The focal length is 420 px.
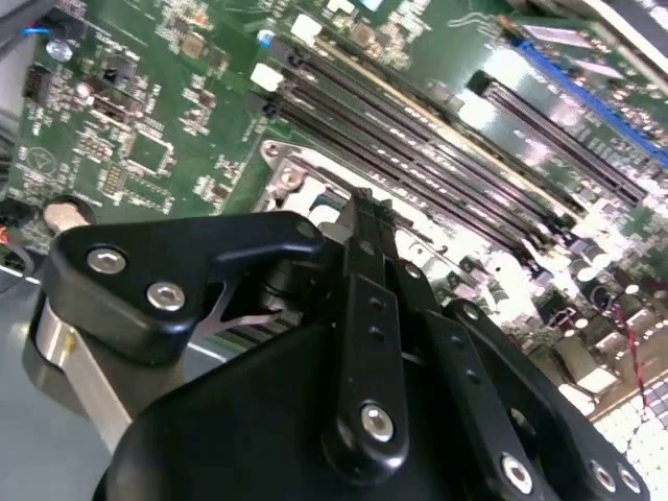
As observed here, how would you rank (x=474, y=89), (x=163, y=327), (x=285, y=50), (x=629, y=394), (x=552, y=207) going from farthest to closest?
(x=629, y=394)
(x=552, y=207)
(x=474, y=89)
(x=285, y=50)
(x=163, y=327)

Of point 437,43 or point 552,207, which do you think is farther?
point 552,207

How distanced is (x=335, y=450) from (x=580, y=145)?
161mm

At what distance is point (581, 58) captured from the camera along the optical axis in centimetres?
11.5

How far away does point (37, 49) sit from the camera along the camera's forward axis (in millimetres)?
156

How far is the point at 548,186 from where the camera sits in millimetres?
182

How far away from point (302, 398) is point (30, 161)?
18.1 cm

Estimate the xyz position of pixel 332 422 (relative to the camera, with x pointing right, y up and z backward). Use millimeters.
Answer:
(0, -26, -61)

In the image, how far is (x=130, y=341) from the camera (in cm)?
6.8

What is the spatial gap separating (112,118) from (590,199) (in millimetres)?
206

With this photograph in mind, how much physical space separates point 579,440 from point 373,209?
0.093m

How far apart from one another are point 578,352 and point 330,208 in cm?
15.6

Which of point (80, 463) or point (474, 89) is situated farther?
point (80, 463)

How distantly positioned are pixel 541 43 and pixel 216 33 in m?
0.113

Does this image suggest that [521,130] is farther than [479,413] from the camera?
Yes

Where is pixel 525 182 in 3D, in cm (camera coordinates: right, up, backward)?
(8.5, 2.9, -18.1)

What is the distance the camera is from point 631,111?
13.1 cm

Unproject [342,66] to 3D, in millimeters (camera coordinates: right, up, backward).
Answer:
(4, 69, -156)

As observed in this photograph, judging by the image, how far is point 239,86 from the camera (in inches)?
6.43

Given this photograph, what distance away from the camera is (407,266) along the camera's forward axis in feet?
0.406

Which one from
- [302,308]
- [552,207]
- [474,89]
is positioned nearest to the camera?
[302,308]

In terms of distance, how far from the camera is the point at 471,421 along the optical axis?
7.1 centimetres

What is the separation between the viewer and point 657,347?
0.204 meters
